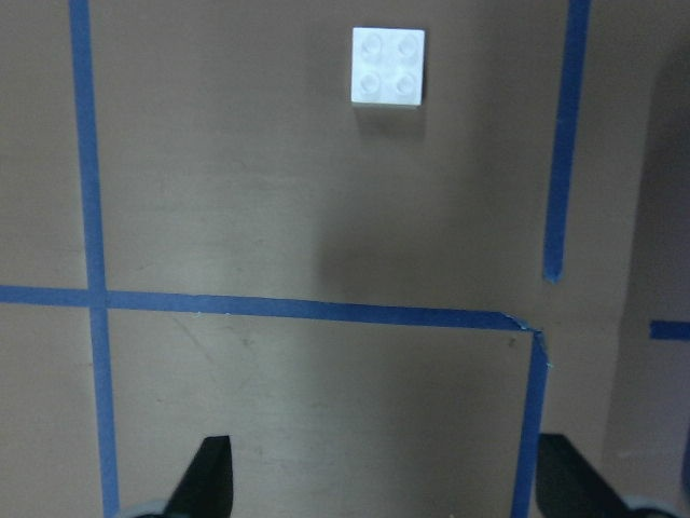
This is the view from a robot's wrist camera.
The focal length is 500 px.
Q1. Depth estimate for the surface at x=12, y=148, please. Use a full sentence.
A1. The scene depth at the surface at x=12, y=148 is 0.26 meters.

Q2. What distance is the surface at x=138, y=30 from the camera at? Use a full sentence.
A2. The distance between the lens and the surface at x=138, y=30 is 0.25 meters.

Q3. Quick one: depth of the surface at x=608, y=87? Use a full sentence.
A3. In this image, the depth of the surface at x=608, y=87 is roughly 0.24 meters.

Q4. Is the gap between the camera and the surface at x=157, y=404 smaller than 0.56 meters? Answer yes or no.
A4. Yes

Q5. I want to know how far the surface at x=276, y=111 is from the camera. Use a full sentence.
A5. In camera coordinates, the surface at x=276, y=111 has a depth of 0.25 meters.

